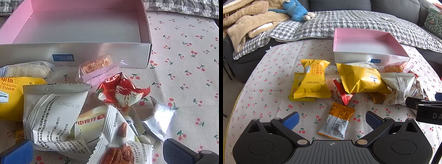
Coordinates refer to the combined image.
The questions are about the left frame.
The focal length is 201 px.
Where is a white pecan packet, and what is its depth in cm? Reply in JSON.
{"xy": [118, 161], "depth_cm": 14.7}
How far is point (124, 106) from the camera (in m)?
0.203
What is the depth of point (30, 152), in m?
0.119
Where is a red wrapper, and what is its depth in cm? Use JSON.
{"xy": [118, 91], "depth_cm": 20.4}
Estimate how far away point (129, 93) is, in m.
0.202
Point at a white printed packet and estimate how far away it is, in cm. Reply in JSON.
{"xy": [54, 118], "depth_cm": 16.3}
